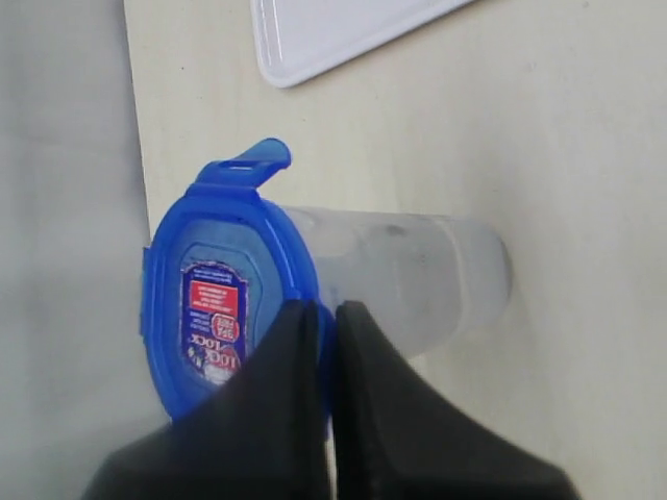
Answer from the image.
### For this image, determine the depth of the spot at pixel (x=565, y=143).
26.3 centimetres

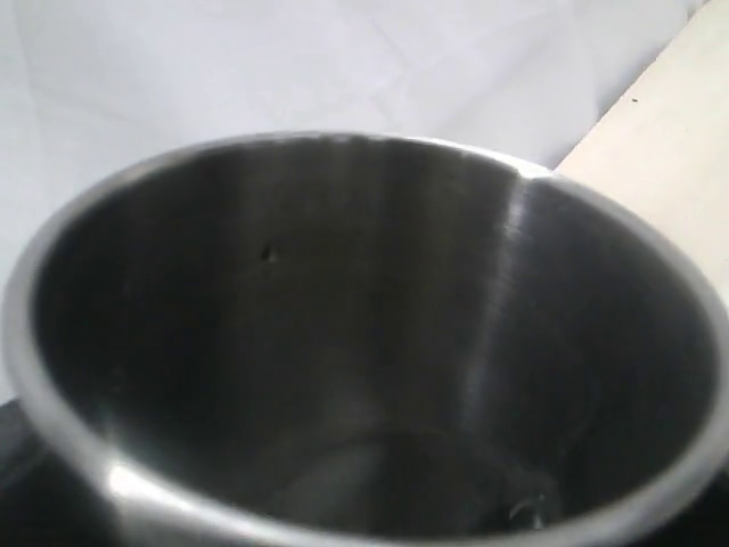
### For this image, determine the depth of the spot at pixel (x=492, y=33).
50.3 centimetres

